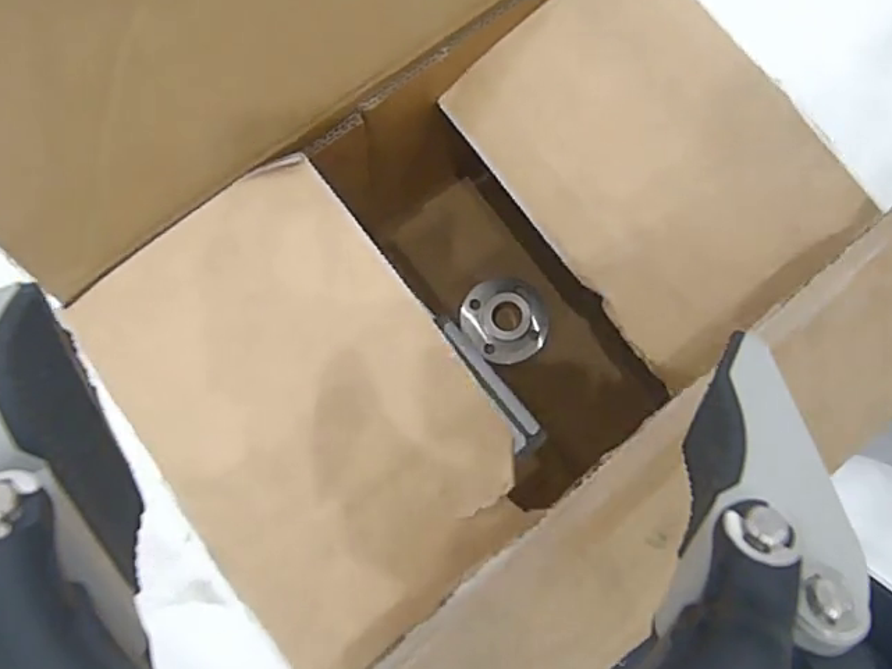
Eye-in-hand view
**Question:** I'm curious how wide the round metal flange near (505,316) is.
**Answer:** 5.1 cm

